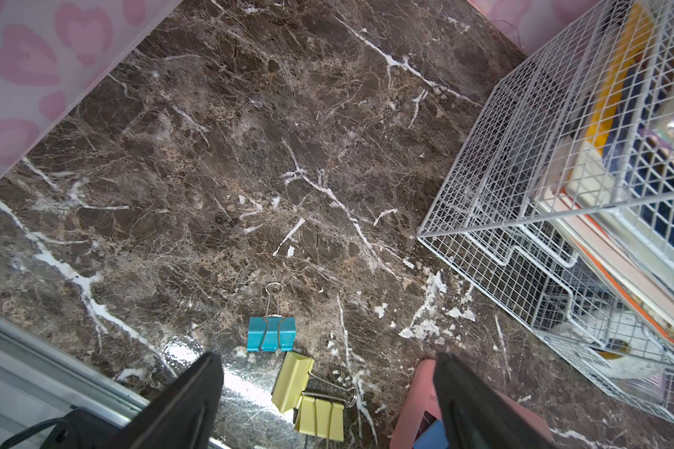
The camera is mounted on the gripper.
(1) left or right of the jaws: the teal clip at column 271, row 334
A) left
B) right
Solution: A
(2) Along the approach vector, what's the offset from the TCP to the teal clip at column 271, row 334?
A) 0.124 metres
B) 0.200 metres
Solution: A
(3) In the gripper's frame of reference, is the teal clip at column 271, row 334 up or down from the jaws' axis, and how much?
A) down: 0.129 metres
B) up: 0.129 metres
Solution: A
